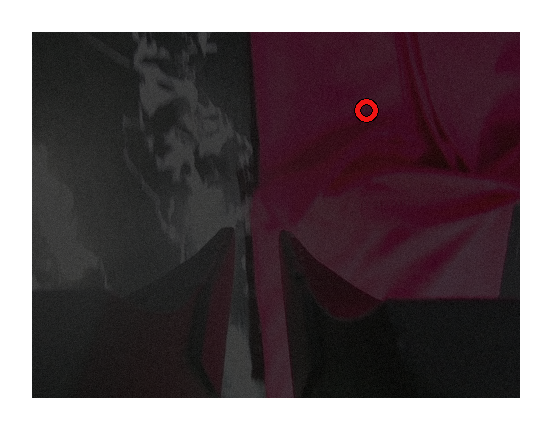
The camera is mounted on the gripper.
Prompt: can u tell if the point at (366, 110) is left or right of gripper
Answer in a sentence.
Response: The point at (366, 110) lies to the gripper's right.

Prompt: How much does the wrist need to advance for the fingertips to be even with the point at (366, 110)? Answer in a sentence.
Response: In the gripper's forward direction, the gap from the tips to the point at (366, 110) measures 7.8 centimeters.

